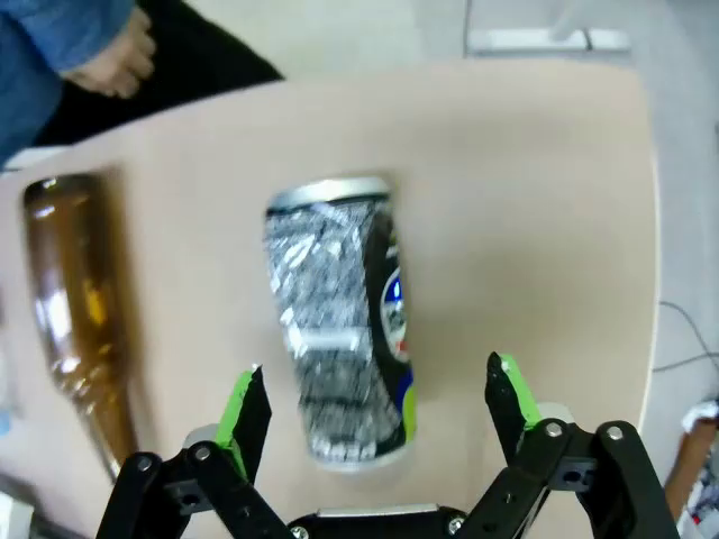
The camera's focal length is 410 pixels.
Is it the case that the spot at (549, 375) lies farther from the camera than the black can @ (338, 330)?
yes

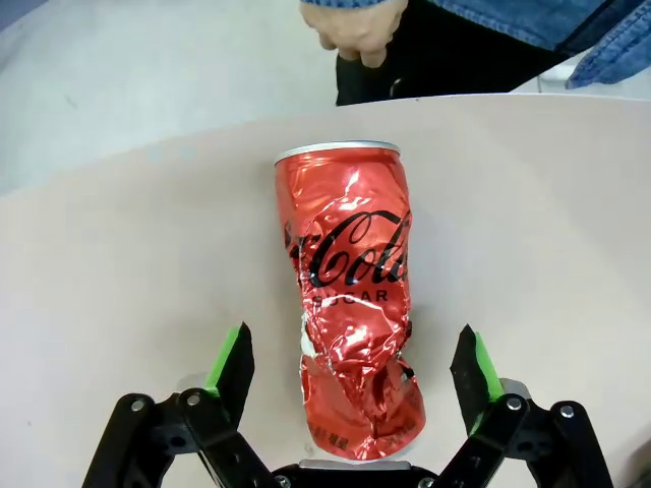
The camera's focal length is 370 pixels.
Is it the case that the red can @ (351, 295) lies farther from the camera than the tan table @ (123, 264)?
no

